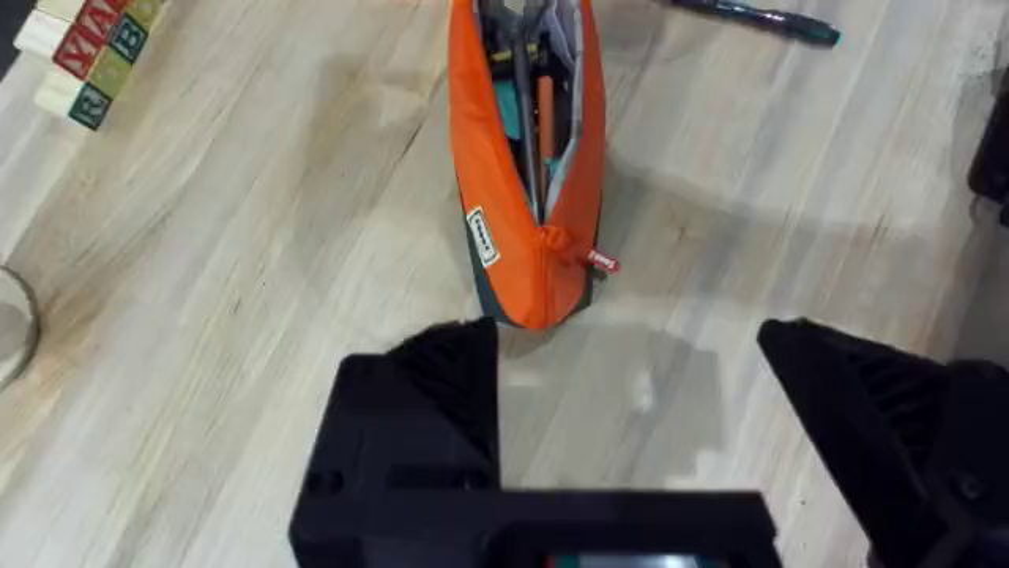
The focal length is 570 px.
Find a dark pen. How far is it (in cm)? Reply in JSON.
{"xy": [790, 24], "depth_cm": 43.3}
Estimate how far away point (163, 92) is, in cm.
44.6
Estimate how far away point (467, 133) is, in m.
0.35
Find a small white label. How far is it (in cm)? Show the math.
Location: (489, 253)
Edge pixels: (471, 211), (492, 264)
Span in pixels = √((492 − 471)² + (264 − 211)²) = 57 px
Physical span ≈ 3.7 cm
Distance from the camera = focal length × physical span / span in pixels = 570 × 3.7 / 57 = 37.0 cm
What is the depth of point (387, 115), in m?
0.44
